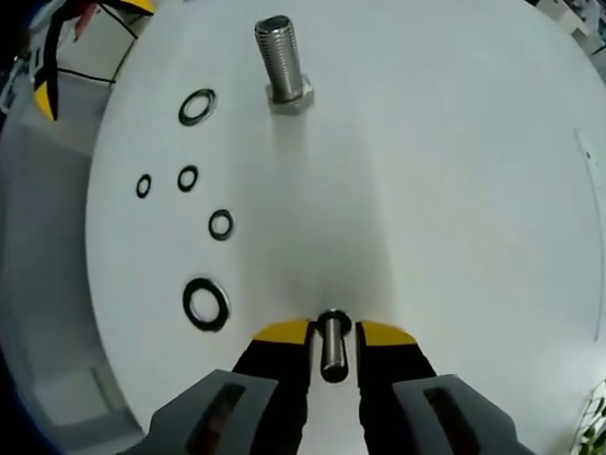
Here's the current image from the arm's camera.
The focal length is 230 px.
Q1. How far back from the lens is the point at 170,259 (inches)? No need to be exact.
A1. 5 inches.

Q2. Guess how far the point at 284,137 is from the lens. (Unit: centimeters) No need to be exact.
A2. 14 centimeters.

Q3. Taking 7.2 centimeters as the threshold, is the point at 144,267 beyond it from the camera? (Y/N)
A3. Y.

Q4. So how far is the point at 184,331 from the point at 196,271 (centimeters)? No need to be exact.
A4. 4 centimeters.

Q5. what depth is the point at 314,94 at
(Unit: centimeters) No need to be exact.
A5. 14 centimeters.

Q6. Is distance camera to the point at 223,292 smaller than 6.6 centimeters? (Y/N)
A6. N.

